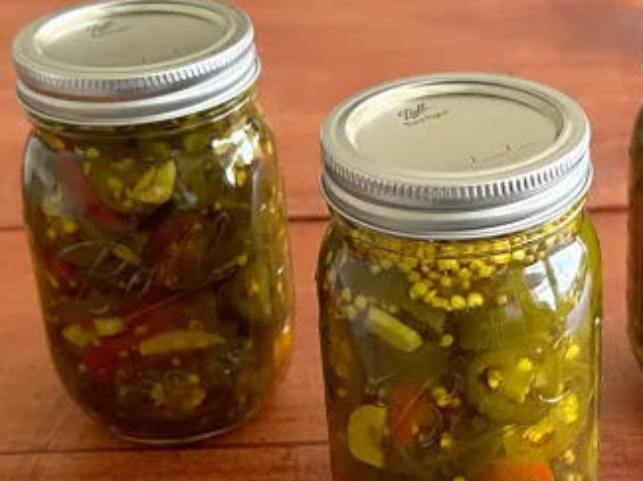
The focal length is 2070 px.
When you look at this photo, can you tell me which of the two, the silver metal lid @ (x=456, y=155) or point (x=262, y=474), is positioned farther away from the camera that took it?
point (x=262, y=474)

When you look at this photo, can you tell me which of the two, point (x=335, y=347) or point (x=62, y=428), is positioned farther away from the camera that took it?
point (x=62, y=428)

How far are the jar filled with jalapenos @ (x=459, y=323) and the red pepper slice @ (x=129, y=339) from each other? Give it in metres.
0.127 m

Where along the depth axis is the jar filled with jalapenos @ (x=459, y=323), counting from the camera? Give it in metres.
0.556 m

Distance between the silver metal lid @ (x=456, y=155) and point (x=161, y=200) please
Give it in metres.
0.100 m

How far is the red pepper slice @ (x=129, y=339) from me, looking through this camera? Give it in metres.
0.634 m

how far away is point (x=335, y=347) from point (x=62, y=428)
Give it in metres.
0.137 m

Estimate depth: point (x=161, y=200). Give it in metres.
0.611 m

